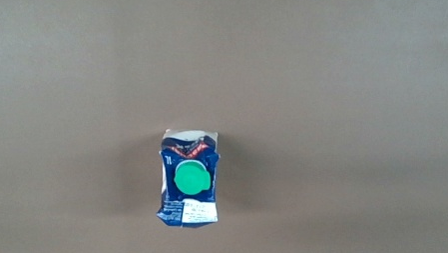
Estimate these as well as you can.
For a 3 cm opening, is the milk near 189,179 narrow enough?
=> no
Where along the depth axis is the milk near 189,179, counting from the camera? Report lengths in cm. Roughly is fine. Reply in plain English.
=> Its depth is about 38 cm.
